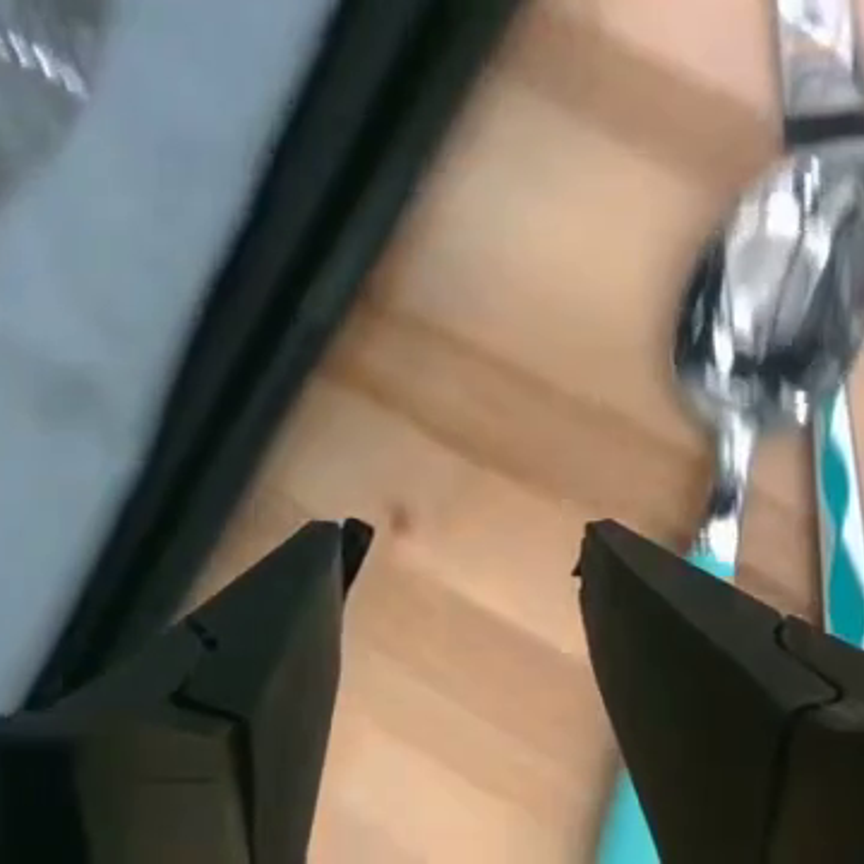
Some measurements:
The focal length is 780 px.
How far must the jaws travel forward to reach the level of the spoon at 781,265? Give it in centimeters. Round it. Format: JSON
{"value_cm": 8}
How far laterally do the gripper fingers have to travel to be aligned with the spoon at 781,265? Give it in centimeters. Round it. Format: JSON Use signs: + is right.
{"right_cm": 7}
